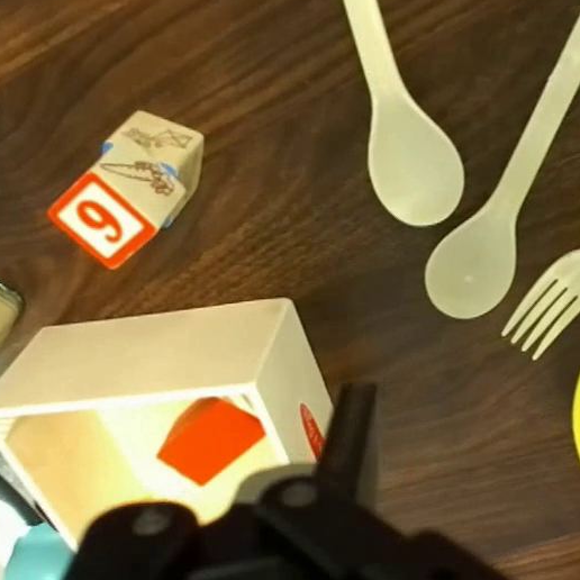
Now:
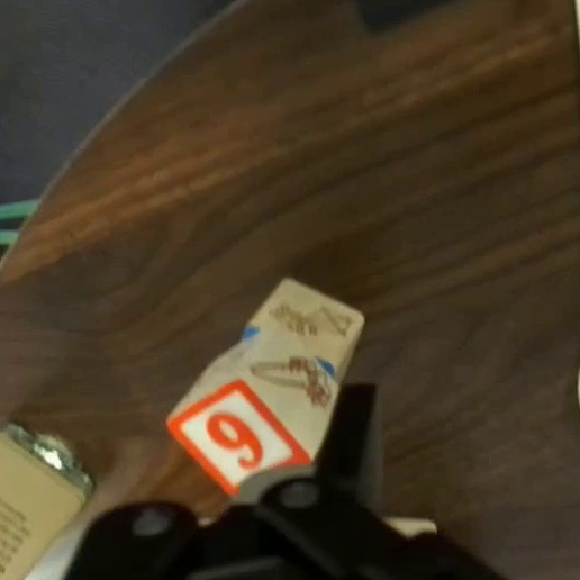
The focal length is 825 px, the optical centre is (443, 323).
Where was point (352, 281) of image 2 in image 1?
[187, 108]
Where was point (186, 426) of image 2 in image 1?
[62, 214]
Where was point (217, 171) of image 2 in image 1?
[68, 27]
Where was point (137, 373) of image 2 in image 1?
[39, 203]
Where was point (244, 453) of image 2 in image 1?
[108, 231]
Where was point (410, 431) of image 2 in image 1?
[257, 227]
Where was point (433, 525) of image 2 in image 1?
[289, 301]
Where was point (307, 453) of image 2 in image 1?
[153, 227]
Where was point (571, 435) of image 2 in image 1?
[377, 215]
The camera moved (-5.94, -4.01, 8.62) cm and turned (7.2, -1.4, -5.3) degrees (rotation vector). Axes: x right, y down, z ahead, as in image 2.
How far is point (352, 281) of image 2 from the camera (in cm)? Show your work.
Same point in image 1: (187, 108)
Lens distortion: small
Corrected for the turn = (187, 108) rotated by (-7.2, 1.4, 5.3) degrees = (231, 196)
Disparity in x = 231 - 352 = -121 px
Pixels from centre = 231 - 443 = -212 px
Depth = (focal length * move right - pixels from centre * move ahead) / disparity = (825 * (-5.94) - (-212) * 8.62) / (-121) = (-4900.5 - (-1827.44)) / (-121) = -3073.06 / (-121) = 25.4 cm
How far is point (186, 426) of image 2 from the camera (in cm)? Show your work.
Same point in image 1: (62, 214)
Lens distortion: small
Corrected for the turn = (62, 214) rotated by (-7.2, 1.4, 5.3) degrees = (97, 286)
Disparity in y = 286 - 426 = -140 px
Pixels from centre = 286 - 323 = -37 px
Depth = (focal length * move down - pixels from centre * move ahead) / disparity = (825 * (-4.01) - (-37) * 8.62) / (-140) = (-3308.25 - (-318.94)) / (-140) = -2989.31 / (-140) = 21.4 cm
